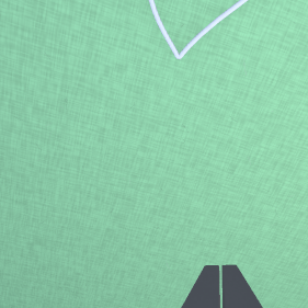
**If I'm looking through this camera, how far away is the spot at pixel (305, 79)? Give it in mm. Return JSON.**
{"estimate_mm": 334}

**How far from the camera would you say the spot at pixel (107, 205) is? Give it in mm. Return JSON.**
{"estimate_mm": 442}

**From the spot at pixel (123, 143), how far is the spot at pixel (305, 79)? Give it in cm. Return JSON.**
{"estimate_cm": 19.0}

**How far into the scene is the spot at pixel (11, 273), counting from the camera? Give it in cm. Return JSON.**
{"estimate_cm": 51.7}

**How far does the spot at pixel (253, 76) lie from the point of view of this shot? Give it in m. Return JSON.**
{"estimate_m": 0.341}

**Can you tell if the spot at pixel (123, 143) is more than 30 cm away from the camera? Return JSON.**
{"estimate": true}

